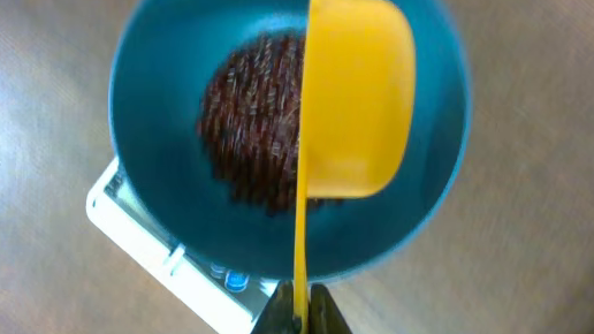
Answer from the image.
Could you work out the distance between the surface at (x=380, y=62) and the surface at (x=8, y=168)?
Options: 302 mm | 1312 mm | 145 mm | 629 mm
302 mm
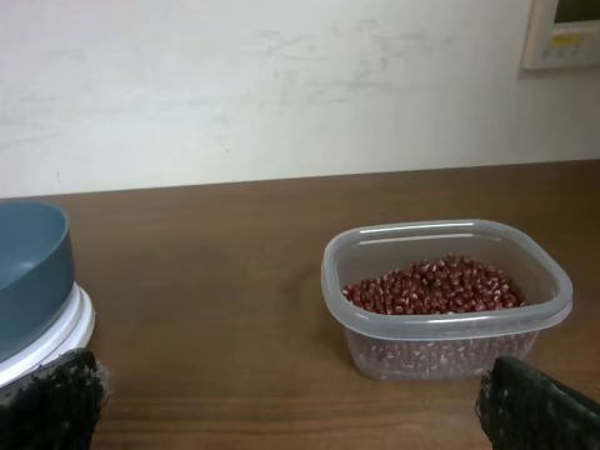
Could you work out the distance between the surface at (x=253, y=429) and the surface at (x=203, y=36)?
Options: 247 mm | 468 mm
468 mm
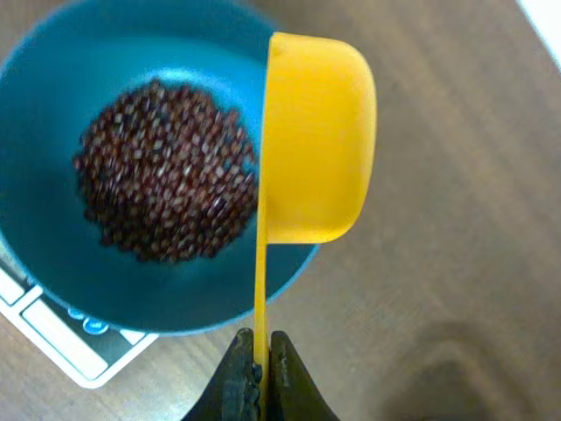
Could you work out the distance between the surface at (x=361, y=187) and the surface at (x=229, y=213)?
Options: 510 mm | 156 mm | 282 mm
156 mm
